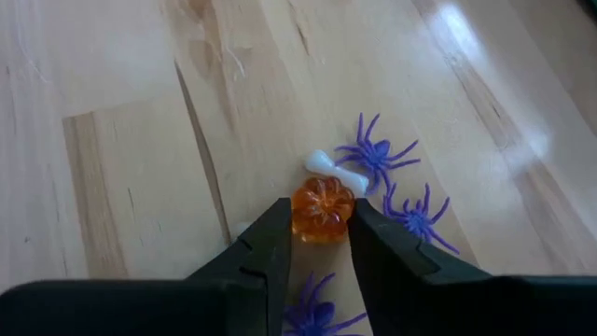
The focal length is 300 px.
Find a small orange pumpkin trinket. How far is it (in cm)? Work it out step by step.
Position in the image: (322, 199)
Endpoints: (322, 178), (324, 243)
Apparent size = sqrt((324 - 322)**2 + (243 - 178)**2) = 65 px
Physical size ~ 2.3 cm
Distance = focal length * physical size / apparent size = 300 * 2.3 / 65 = 10.6 cm
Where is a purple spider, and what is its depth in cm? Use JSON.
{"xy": [369, 154], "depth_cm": 12.1}
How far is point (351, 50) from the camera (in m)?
0.136
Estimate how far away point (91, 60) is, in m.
0.116
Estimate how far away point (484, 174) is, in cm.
12.7
